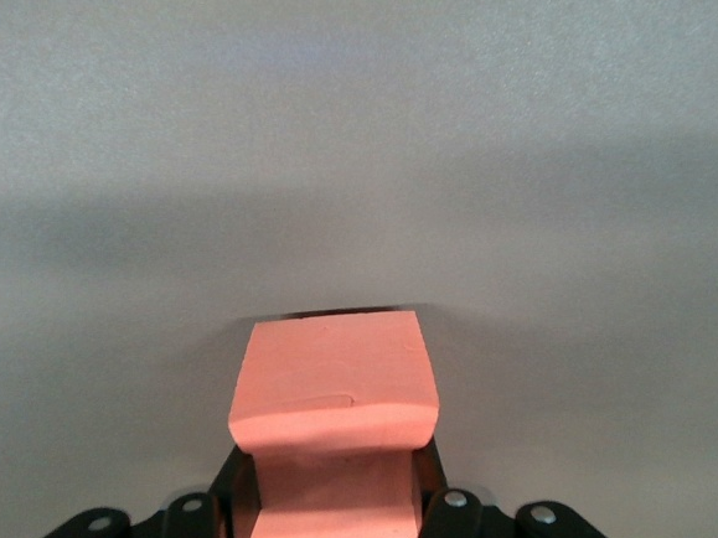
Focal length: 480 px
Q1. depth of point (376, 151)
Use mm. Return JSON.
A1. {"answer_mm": 184}

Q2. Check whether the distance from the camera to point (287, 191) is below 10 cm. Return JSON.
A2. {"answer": false}

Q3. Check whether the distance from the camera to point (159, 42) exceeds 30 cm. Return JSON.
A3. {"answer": false}

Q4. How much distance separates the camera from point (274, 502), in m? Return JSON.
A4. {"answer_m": 0.146}

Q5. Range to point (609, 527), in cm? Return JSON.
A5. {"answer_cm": 23.2}

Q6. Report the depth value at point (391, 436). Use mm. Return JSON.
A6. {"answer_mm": 139}

